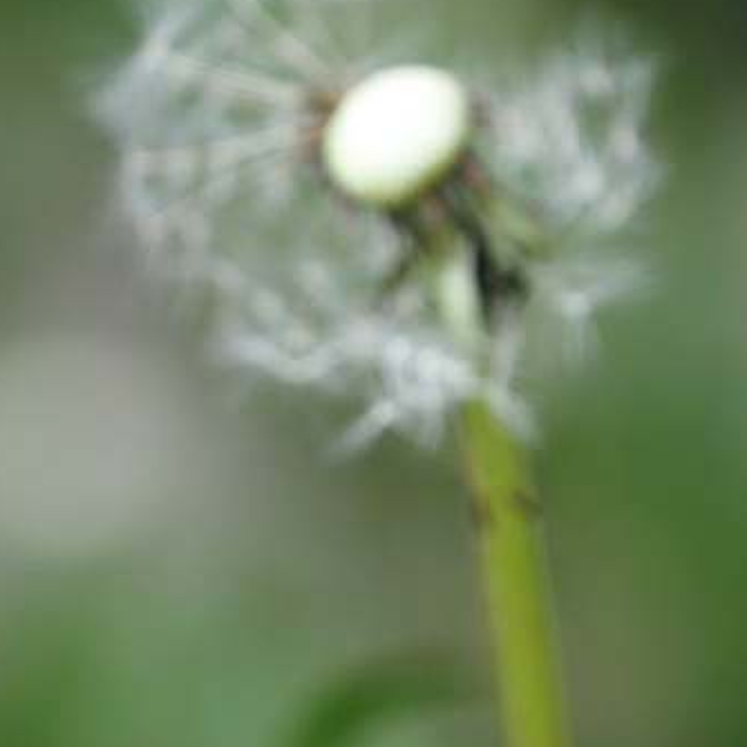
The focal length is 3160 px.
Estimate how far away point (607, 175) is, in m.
0.264
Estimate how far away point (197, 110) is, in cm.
27.3
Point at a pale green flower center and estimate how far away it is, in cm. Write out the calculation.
Pixel: (396, 133)
Opposite edges: (334, 182), (464, 83)
Size in the image = √((464 - 334)² + (182 - 83)²) = 163 px
Actual size ≈ 1.2 cm
Depth = focal length · actual size / size in the image = 3160 · 1.2 / 163 = 23.3 cm
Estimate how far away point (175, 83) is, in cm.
27.6
